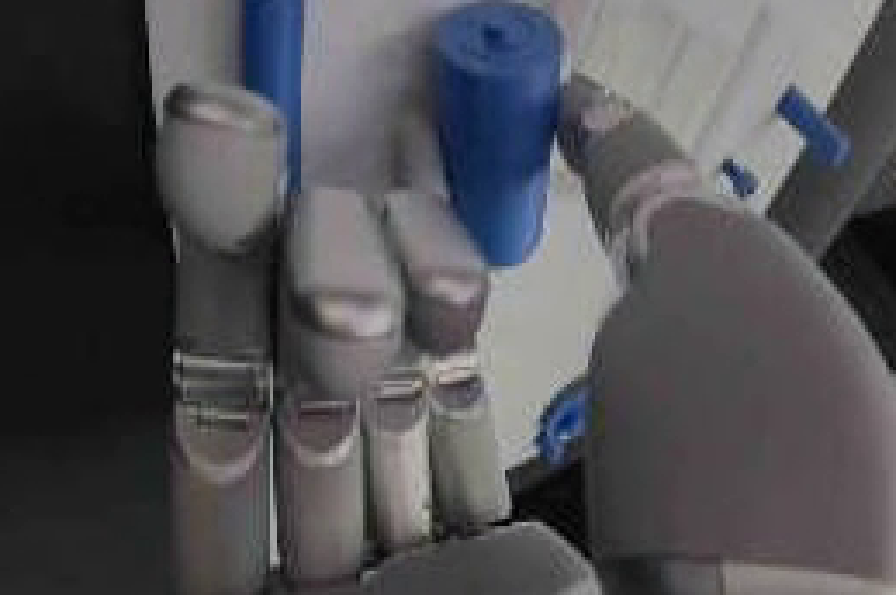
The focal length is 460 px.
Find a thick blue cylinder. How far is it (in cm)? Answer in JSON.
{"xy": [496, 63], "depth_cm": 10.7}
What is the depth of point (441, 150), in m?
0.132
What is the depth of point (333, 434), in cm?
8.1
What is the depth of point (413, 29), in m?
0.118
